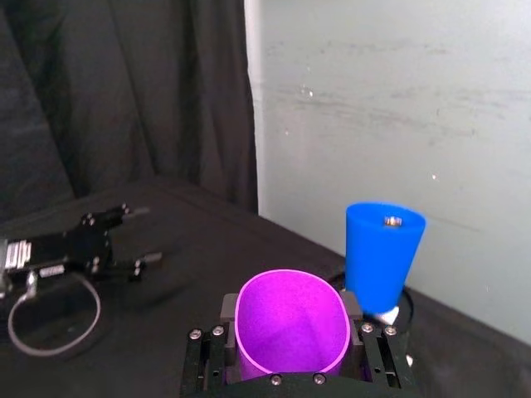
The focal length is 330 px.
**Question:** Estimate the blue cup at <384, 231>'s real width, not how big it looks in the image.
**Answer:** 2.0 inches

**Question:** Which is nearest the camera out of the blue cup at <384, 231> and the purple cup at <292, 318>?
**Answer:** the purple cup

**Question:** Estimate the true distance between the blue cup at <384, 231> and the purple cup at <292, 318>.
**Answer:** 4.3 inches

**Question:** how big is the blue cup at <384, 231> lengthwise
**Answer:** 3.6 inches

